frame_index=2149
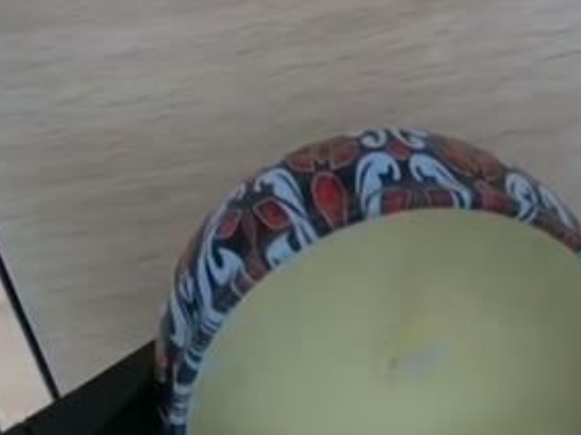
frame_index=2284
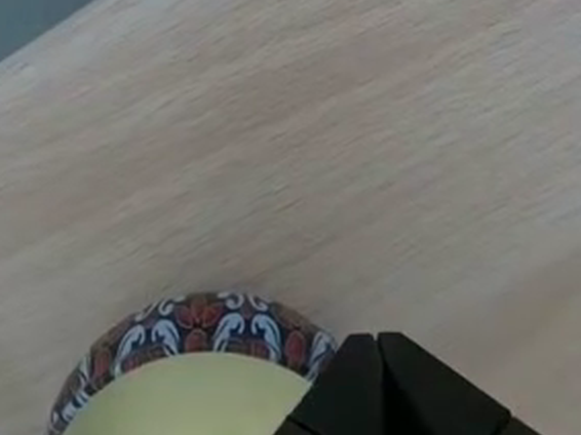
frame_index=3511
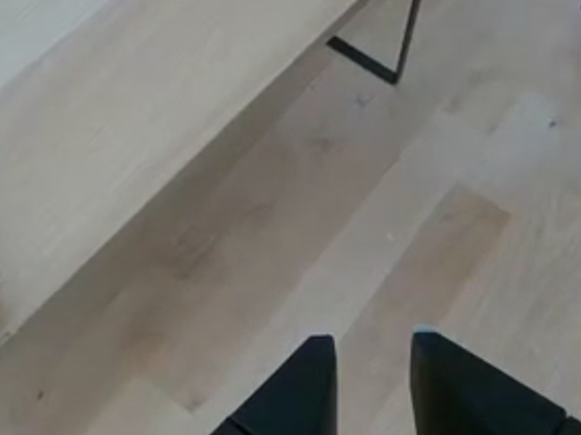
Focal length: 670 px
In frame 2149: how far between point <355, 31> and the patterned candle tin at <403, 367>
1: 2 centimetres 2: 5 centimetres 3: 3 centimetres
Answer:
2
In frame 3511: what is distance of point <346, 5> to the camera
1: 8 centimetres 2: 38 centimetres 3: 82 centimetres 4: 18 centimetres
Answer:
2
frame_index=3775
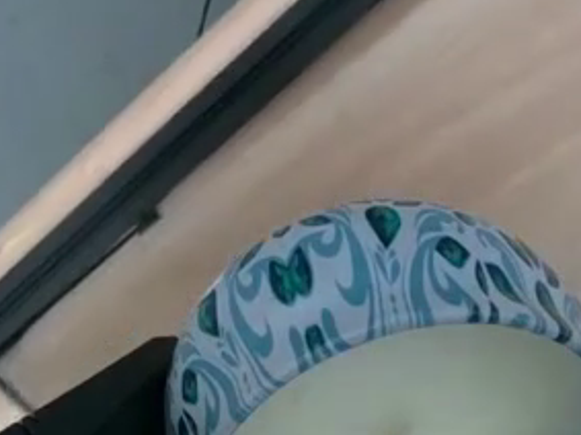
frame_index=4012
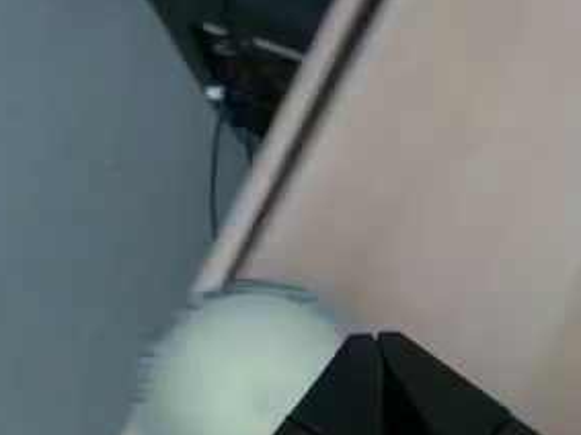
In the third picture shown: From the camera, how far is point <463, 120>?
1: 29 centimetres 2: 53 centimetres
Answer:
2
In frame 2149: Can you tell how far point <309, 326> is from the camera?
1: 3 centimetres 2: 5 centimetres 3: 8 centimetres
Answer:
3
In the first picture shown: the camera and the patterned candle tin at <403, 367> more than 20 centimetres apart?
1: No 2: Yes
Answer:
1
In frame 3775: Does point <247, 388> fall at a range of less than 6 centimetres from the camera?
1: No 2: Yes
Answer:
1
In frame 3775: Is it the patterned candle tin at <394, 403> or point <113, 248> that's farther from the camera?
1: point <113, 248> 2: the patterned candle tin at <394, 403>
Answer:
1
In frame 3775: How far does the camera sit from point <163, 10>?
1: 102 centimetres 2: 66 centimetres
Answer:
1
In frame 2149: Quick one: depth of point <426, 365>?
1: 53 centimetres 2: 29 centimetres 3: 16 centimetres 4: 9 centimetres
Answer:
4
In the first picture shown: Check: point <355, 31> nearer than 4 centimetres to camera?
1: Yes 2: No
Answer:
2
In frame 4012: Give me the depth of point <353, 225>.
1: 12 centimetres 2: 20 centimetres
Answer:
2
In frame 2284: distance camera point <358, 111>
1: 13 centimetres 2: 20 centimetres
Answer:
1
